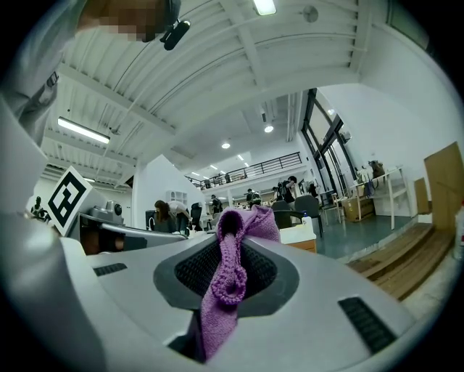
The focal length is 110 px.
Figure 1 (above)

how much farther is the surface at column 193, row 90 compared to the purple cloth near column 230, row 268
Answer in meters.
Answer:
1.31 meters
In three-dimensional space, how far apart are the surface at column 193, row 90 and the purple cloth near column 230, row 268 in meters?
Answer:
2.09 meters
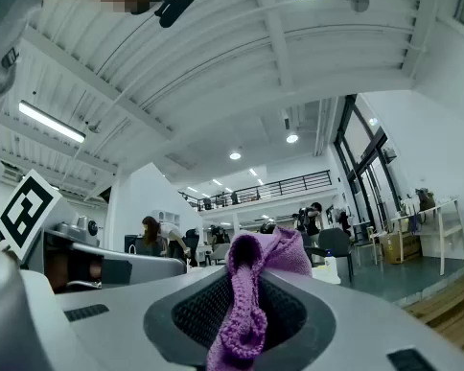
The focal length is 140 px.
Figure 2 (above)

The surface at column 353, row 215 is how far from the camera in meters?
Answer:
4.21 meters
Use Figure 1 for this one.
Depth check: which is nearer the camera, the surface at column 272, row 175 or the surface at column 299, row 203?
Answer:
the surface at column 299, row 203
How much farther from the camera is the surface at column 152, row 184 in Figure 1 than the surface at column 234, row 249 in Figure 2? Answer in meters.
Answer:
3.18 meters
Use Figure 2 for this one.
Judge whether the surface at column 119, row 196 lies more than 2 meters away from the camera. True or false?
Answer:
true
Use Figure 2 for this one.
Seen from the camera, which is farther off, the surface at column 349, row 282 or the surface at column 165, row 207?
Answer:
the surface at column 165, row 207
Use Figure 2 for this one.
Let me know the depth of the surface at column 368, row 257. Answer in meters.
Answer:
1.83 meters
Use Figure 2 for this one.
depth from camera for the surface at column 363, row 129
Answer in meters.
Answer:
3.07 meters
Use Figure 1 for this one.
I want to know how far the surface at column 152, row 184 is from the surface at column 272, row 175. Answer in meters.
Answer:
5.87 meters
